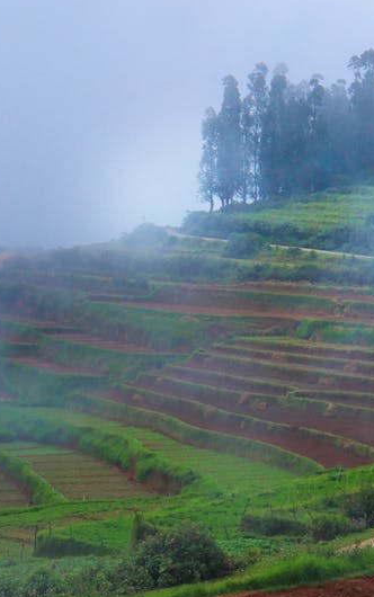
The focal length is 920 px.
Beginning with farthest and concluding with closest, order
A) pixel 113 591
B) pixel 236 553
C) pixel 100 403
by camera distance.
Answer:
pixel 100 403 → pixel 236 553 → pixel 113 591

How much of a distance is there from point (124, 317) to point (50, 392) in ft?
38.5

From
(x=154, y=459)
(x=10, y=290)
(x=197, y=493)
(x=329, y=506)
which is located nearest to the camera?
(x=329, y=506)

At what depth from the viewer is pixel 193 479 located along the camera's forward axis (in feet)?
113

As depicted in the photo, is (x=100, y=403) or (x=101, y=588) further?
(x=100, y=403)

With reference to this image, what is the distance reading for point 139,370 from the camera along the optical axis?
5591cm

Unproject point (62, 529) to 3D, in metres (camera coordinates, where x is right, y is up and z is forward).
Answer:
(-3.68, -6.84, 27.31)

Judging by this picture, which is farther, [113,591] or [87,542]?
[87,542]

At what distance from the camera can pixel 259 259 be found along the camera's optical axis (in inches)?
2731

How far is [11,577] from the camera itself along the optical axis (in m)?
15.3

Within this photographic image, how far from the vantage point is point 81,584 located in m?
14.0

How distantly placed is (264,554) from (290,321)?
1571 inches

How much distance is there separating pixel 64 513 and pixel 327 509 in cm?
1325

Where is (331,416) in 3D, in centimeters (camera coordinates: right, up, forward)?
(635, -516, 4034)

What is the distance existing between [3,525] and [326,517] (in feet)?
52.3

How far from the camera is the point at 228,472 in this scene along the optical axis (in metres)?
34.9

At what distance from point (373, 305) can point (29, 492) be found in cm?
2450

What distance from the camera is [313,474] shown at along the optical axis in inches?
1278

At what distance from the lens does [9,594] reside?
1385 centimetres

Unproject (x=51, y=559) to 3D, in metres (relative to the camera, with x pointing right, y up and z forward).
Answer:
(-3.34, -6.41, 22.73)

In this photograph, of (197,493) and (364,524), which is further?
(197,493)

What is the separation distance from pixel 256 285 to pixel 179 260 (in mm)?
10626

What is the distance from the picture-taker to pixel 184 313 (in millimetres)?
62673
